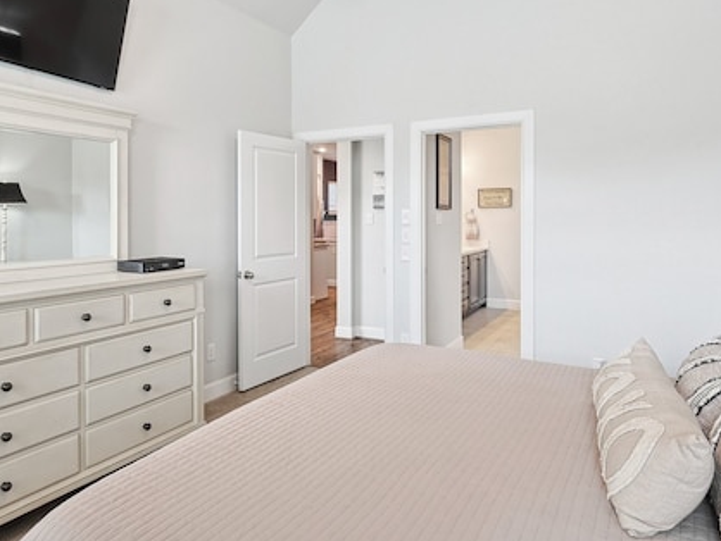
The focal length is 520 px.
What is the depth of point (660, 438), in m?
0.983
